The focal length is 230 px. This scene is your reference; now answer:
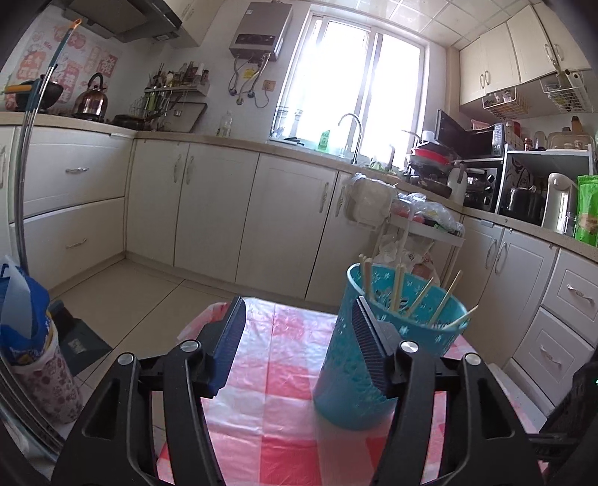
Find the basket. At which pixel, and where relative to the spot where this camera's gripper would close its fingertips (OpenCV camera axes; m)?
[345,374], offset (0.044, 0.083, 0.048)

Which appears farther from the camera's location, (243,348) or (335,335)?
(243,348)

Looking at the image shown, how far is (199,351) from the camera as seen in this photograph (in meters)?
0.071

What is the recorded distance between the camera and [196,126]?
1409 millimetres

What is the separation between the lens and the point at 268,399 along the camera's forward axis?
20.9cm

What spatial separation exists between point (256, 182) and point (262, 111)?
29.70 inches

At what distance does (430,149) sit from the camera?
122.0 centimetres

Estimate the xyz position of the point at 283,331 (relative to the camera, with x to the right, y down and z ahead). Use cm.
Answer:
(-2.2, 13.9, 34.2)

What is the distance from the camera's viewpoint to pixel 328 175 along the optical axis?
40.08 inches

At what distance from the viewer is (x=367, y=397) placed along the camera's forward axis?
166 mm

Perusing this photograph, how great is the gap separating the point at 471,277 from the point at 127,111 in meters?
2.489

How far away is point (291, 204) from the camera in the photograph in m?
1.055

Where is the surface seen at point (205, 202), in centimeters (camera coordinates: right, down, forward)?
(-45.1, -19.6, 105.6)

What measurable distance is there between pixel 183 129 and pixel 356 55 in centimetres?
148.1

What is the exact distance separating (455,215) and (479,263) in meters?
0.321

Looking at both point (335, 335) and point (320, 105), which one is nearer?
point (335, 335)

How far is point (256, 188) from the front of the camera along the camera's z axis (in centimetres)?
104.0

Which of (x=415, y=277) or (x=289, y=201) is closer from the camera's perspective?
(x=415, y=277)
